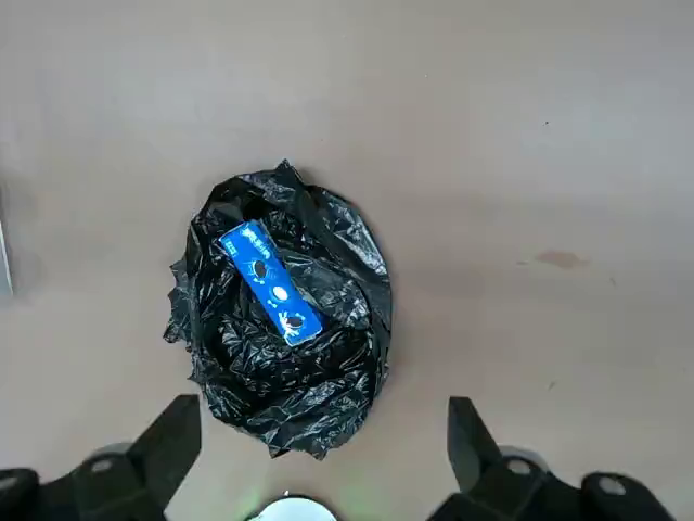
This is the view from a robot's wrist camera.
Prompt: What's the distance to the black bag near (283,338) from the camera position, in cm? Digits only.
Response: 57.4

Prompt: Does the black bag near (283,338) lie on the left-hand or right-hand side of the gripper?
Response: left

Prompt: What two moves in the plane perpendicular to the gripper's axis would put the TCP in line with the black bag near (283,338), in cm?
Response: left: 8.8, down: 9.9

